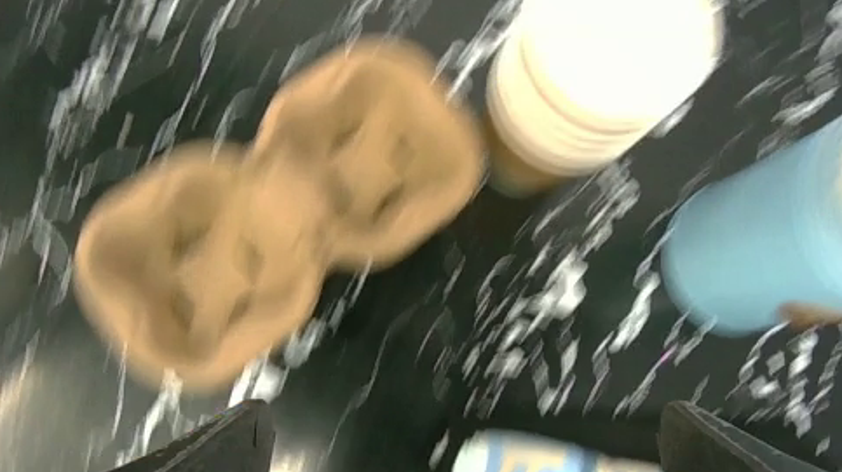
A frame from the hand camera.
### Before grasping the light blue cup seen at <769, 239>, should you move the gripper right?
yes

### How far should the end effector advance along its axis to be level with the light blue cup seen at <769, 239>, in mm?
193 millimetres more.

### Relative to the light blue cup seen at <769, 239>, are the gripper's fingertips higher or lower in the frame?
In the frame, the gripper's fingertips appear lower than the light blue cup seen at <769, 239>.

